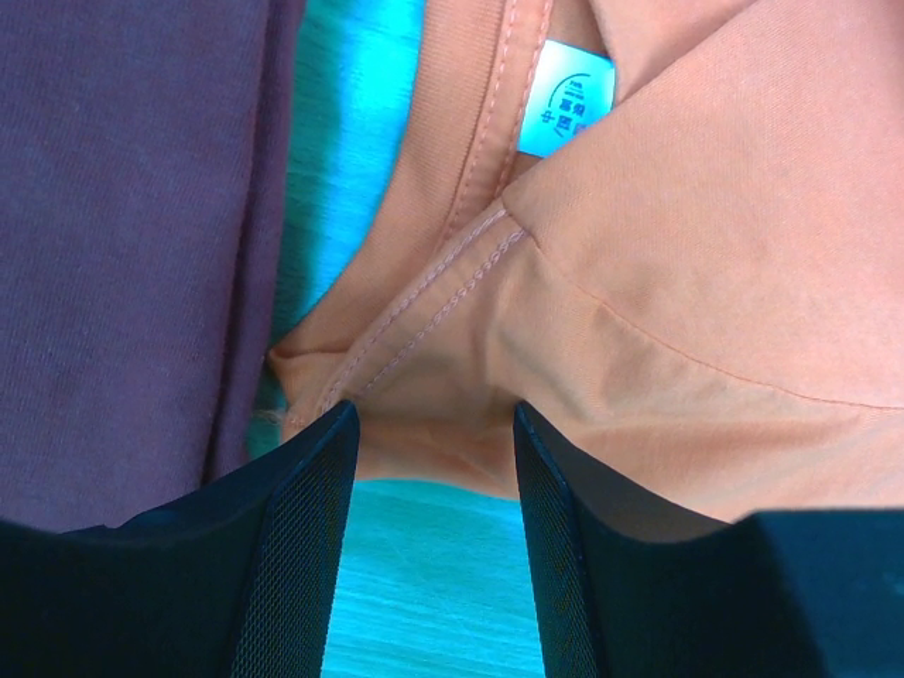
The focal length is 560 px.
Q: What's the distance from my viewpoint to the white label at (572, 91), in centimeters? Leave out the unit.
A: 12.9
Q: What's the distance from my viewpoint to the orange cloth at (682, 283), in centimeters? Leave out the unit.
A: 14.1
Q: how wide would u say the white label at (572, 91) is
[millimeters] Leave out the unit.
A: 19
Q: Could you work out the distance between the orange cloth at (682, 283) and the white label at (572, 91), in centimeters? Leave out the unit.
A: 5.5
